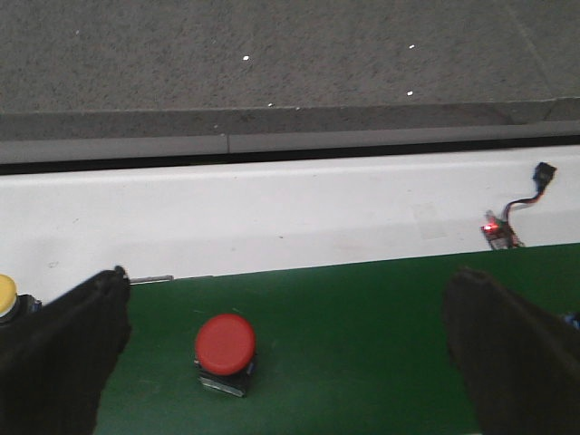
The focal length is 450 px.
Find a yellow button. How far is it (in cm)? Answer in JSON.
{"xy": [6, 285], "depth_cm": 36.5}
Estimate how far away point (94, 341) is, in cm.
9.8
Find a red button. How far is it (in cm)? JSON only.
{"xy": [227, 339], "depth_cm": 29.8}
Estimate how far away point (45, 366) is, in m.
0.080
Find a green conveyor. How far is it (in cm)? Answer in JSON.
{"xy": [353, 360], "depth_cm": 35.8}
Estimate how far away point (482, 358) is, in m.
0.102
